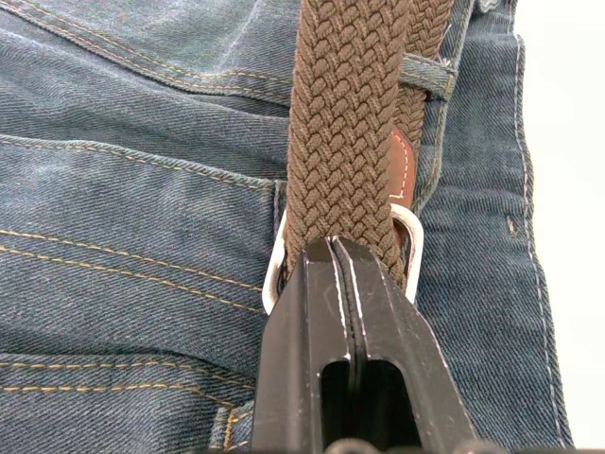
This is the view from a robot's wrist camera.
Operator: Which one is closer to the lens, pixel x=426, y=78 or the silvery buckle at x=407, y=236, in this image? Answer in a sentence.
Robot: Between pixel x=426, y=78 and the silvery buckle at x=407, y=236, the lens is nearest to the silvery buckle at x=407, y=236.
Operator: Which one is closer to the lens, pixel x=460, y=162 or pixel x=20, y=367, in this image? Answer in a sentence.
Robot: Between pixel x=460, y=162 and pixel x=20, y=367, the lens is nearest to pixel x=20, y=367.
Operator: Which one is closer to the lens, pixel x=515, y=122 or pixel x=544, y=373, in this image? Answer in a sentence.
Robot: Between pixel x=515, y=122 and pixel x=544, y=373, the lens is nearest to pixel x=544, y=373.
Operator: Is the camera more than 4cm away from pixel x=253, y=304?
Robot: yep
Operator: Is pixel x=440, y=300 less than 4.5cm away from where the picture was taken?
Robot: nope
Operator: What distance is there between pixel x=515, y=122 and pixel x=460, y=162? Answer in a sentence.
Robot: Pixel x=515, y=122 and pixel x=460, y=162 sit about 3.6cm from each other.
